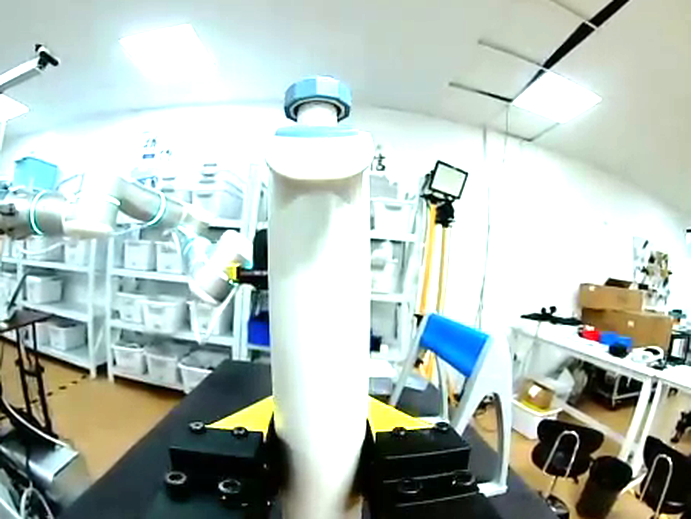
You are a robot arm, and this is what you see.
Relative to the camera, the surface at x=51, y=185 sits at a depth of two hundred forty-four centimetres.
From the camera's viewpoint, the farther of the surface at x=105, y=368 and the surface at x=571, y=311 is the surface at x=571, y=311.
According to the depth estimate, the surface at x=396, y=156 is two hundred eighty centimetres from the camera.
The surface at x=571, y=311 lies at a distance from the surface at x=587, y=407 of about one hundred five centimetres.
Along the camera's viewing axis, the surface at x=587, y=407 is two hundred twenty-four centimetres out.
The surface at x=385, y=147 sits two hundred seventy-nine centimetres from the camera.
